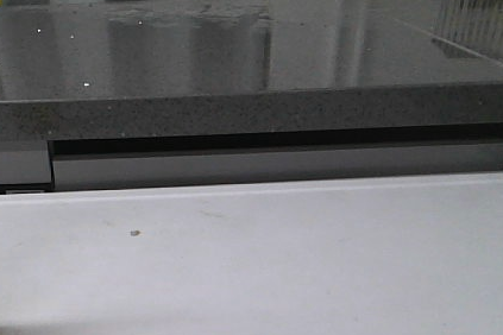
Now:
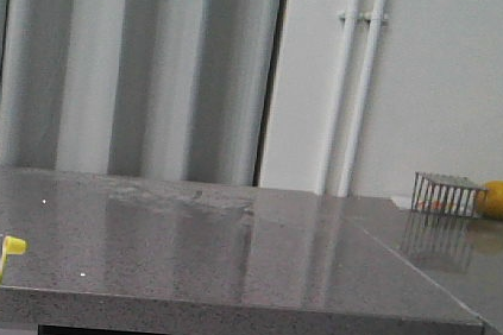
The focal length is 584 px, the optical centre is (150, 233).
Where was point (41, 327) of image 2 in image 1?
[50, 144]
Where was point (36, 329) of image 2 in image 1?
[46, 148]
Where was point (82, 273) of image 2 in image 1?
[86, 83]
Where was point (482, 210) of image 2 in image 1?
out of view
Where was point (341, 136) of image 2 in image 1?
out of view
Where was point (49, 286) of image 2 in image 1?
[51, 97]
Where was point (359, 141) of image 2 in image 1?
out of view
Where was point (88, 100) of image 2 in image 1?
out of view
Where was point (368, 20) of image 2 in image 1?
out of view
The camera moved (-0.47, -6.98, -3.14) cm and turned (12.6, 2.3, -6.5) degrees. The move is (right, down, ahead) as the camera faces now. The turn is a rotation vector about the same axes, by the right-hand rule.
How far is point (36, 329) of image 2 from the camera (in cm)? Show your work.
Same point in image 1: (46, 148)
Lens distortion: small
Corrected for the turn = (46, 148) rotated by (-12.6, -2.3, 6.5) degrees = (26, 264)
Parallax in y = 264 - 329 = -65 px
Pixels from centre = 264 - 233 = 31 px
Depth = (focal length · move down - pixels from centre · move ahead) / parallax = (584 · (-6.98) - 31 · (-3.14)) / (-65) = (-4076.32 - (-97.34)) / (-65) = -3978.98 / (-65) = 61.2 cm
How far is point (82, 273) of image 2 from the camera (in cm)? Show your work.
Same point in image 1: (86, 83)
Lens distortion: small
Corrected for the turn = (86, 83) rotated by (-12.6, -2.3, 6.5) degrees = (74, 207)
Parallax in y = 207 - 273 = -66 px
Pixels from centre = 207 - 233 = -26 px
Depth = (focal length · move down - pixels from centre · move ahead) / parallax = (584 · (-6.98) - (-26) · (-3.14)) / (-66) = (-4076.32 - 81.64) / (-66) = -4157.96 / (-66) = 63.0 cm
